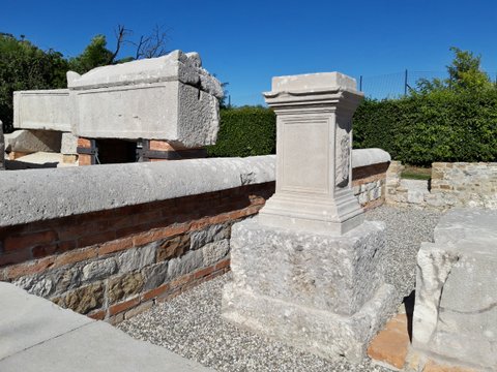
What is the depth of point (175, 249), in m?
3.224
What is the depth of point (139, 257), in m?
2.909
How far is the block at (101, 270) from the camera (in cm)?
272.4
